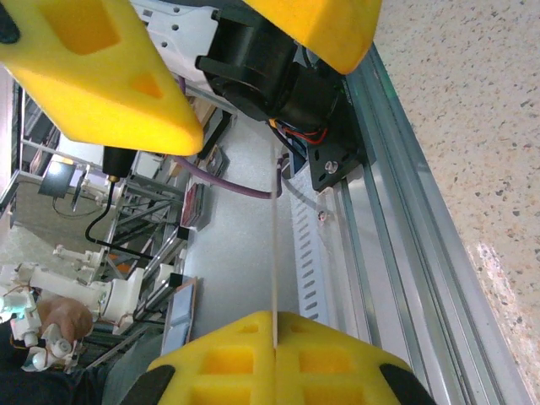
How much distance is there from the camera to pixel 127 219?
3557 mm

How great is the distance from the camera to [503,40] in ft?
0.75

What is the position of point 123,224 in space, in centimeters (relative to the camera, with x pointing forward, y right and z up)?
(354.7, -159.1, -20.4)

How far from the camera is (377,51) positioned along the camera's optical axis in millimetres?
350

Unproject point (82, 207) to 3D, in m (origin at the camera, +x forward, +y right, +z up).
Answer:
(3.146, -1.813, -0.020)

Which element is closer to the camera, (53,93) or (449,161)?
(53,93)

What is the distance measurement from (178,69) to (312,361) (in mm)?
318

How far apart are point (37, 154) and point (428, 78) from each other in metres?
4.43

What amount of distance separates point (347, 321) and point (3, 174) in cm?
427.1

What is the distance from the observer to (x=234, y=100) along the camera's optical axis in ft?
1.07

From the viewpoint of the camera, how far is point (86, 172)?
10.207ft

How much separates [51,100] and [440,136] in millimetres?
253

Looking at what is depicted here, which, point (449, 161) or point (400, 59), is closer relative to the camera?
point (449, 161)

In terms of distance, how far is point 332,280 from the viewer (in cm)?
29.9

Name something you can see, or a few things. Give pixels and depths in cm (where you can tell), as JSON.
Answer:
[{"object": "silver rail", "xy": [405, 211], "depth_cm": 25.5}, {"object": "purple cable", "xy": [227, 184]}, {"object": "credit card", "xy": [274, 245]}]

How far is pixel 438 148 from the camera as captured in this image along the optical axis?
0.808 ft

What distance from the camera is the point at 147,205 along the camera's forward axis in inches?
155.89

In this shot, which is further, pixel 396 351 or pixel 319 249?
pixel 319 249
